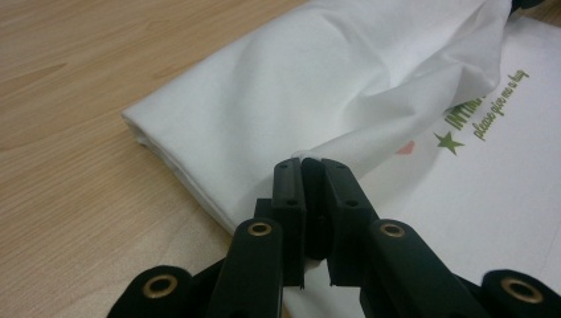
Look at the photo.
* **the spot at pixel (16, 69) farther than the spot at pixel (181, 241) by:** 6.3 centimetres
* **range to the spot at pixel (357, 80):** 18.6 centimetres
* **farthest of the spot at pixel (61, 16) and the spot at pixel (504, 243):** the spot at pixel (61, 16)
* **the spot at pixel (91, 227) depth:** 12.8 centimetres
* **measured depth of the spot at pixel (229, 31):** 23.1 centimetres
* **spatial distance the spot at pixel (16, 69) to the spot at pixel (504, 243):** 29.7 centimetres
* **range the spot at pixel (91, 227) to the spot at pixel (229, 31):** 17.4 centimetres
